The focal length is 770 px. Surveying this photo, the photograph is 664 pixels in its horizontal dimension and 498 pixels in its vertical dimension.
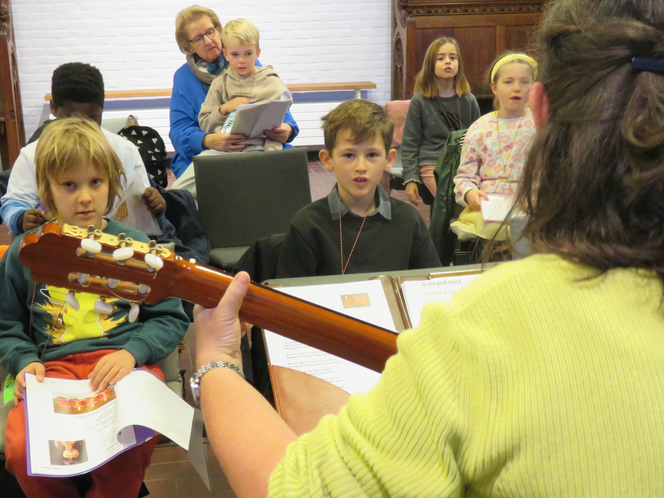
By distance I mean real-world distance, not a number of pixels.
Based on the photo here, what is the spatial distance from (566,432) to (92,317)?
61.4 inches

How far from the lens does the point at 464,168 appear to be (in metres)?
3.53

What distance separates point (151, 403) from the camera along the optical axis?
1.62 m

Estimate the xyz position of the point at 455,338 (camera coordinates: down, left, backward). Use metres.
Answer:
(0.08, -0.11, -0.67)

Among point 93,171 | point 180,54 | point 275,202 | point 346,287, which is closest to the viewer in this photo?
point 346,287

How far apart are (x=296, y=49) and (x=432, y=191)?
4003 millimetres

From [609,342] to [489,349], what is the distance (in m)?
0.10

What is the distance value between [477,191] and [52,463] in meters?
2.31

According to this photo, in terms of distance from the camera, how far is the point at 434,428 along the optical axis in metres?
0.67

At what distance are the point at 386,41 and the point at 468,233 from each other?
16.7 feet

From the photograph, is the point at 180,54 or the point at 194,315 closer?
the point at 194,315

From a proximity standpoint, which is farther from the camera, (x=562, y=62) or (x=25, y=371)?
(x=25, y=371)

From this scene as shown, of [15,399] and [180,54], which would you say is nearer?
[15,399]

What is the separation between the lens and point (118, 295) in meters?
1.11

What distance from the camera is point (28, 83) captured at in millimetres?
7381

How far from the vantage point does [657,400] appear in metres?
0.63

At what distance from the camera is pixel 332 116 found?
252 cm

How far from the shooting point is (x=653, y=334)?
65 cm

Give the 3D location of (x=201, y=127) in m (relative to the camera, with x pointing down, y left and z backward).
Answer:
(-0.61, 0.66, -3.85)

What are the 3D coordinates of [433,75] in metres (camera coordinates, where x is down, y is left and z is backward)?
(-1.03, -0.61, -4.58)

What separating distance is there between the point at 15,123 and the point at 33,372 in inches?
227

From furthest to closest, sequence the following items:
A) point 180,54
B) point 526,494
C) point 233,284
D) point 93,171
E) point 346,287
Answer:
point 180,54, point 93,171, point 346,287, point 233,284, point 526,494

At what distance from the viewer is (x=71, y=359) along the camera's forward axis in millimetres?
1935
